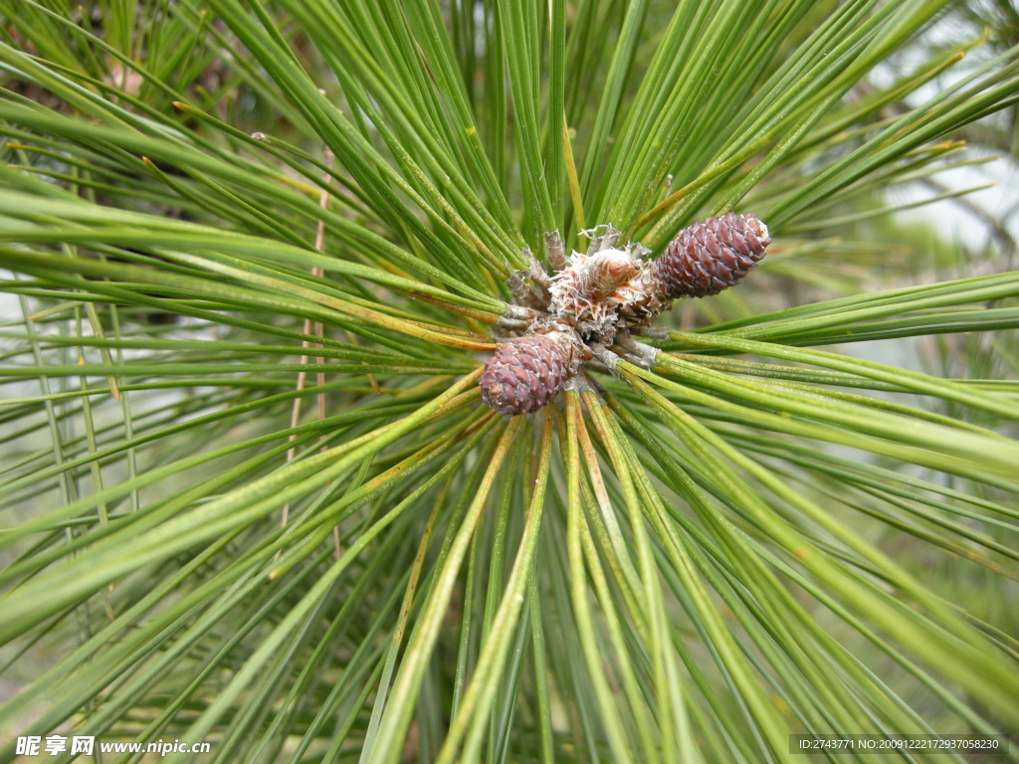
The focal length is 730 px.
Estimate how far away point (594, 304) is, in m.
0.14
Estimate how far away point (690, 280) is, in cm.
12.5
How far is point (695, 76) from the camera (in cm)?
12.4
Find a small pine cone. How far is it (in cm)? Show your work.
Location: (710, 257)
Edge pixels: (649, 286), (766, 226)
Apparent size = √((766 − 649)² + (286 − 226)²) = 131 px
True size ≈ 2.2 cm
Distance from the camera = focal length × true size / apparent size = 730 × 2.2 / 131 = 12.3 cm
